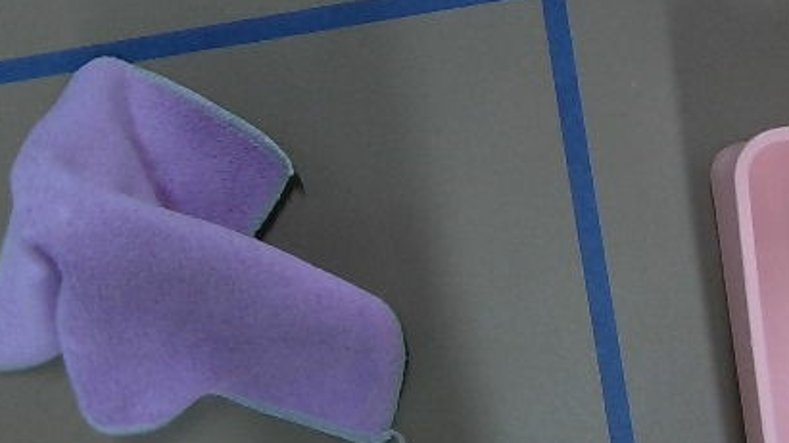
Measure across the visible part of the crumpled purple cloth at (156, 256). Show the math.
Actual span: about 14.5 cm
Opposite edges: (9, 223), (389, 308)
Span in pixels = sqrt((389 - 9)^2 + (308 - 223)^2) = 389 px
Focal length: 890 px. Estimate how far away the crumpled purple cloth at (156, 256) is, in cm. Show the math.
Depth = focal length * actual span / span in pixels = 890 * 14.5 / 389 = 33.2 cm
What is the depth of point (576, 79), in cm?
37.5
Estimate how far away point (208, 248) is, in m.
0.317
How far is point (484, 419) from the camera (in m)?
0.381
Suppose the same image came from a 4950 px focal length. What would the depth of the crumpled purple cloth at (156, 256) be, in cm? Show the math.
Depth = focal length * actual span / span in pixels = 4950 * 14.5 / 389 = 184.5 cm
